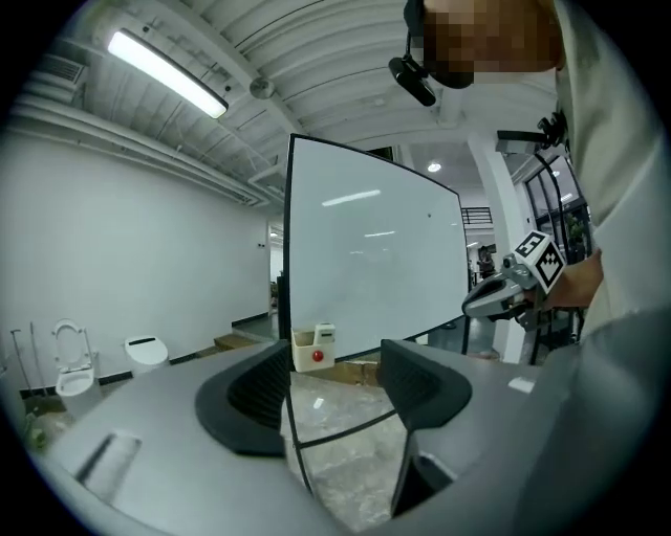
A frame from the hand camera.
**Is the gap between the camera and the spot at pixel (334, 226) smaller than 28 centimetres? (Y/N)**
N

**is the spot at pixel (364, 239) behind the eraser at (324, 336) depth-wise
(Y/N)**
Y

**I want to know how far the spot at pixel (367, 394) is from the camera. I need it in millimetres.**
About 1301 millimetres

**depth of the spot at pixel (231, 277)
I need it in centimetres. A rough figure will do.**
About 245 centimetres

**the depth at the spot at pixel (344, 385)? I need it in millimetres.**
About 1450 millimetres

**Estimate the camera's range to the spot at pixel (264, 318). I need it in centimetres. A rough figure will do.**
About 304 centimetres

